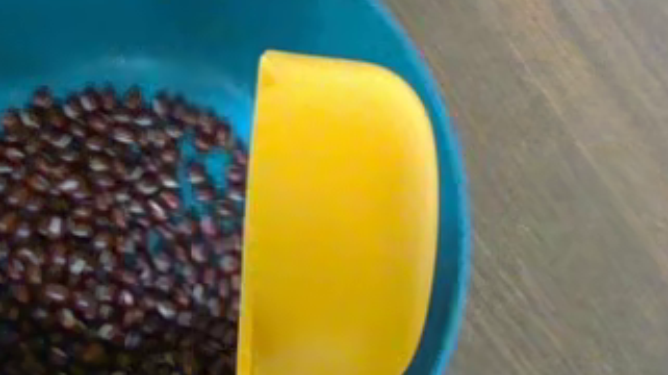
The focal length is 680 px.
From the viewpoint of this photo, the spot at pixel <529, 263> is 0.315 meters away.
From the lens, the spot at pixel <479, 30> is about 0.330 meters away.
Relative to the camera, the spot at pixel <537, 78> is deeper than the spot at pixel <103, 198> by 0.128 meters.
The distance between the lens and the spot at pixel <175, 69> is 0.222 meters.
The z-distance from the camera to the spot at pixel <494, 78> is 0.328 meters.
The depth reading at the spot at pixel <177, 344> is 0.208 meters.
